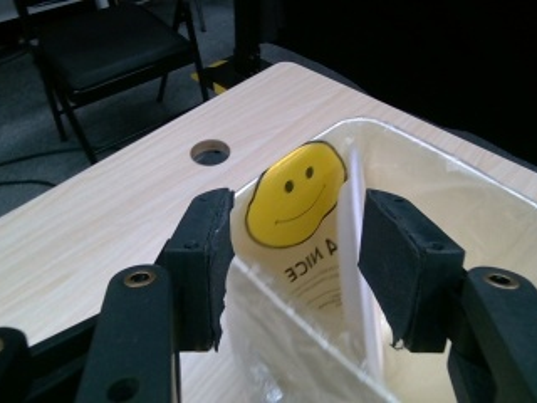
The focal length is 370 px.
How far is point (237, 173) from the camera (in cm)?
43.3
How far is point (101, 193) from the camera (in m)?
0.408
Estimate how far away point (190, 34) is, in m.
1.135
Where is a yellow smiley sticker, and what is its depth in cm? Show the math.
Location: (294, 193)
Opposite edges: (257, 243), (333, 149)
Apparent size = √((333 − 257)² + (243 − 149)²) = 121 px
True size ≈ 8.6 cm
Distance from the camera = focal length × true size ÷ apparent size = 370 × 8.6 ÷ 121 = 26.3 cm
